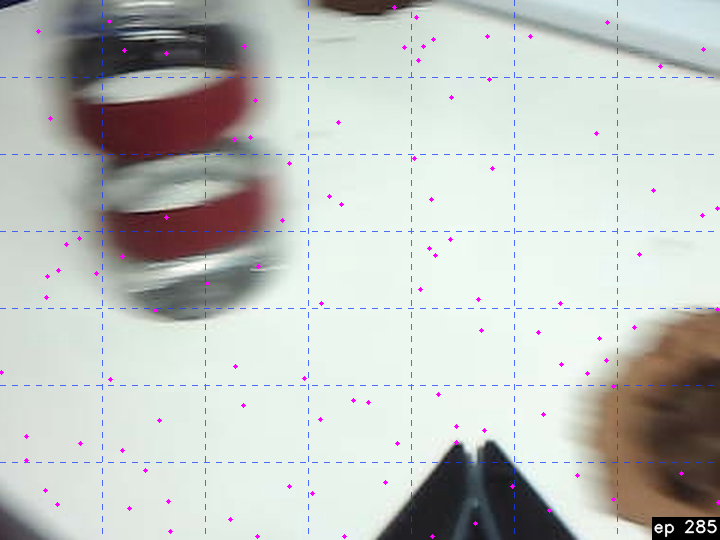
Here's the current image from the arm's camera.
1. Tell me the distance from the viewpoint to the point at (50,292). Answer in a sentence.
That's 34.2 cm.
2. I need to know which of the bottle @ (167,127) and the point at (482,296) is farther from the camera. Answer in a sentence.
The more distant is the point at (482,296).
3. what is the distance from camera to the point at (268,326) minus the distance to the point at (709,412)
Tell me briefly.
4.5 cm farther.
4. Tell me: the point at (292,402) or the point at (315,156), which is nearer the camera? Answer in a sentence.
It's the point at (292,402).
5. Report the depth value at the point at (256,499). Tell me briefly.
26.8 cm from the camera.
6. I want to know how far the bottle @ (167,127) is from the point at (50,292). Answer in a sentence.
My estimate is 10.8 cm.
